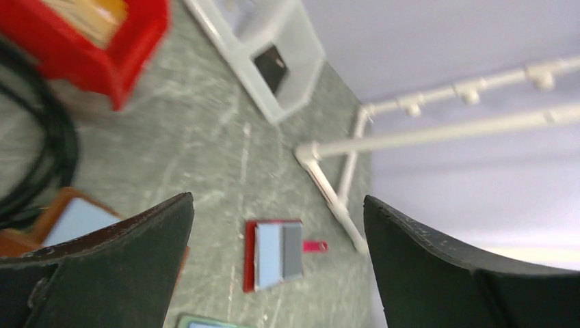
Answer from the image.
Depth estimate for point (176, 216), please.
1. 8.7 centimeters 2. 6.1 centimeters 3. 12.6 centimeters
3.
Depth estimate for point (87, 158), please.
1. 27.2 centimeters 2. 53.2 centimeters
1.
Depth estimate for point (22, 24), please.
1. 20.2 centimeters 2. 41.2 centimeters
1.
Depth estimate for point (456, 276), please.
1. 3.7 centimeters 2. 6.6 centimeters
2.
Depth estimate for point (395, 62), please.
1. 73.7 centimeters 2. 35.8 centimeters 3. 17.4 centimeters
1.
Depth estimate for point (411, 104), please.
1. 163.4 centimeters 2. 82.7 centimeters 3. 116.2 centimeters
2.
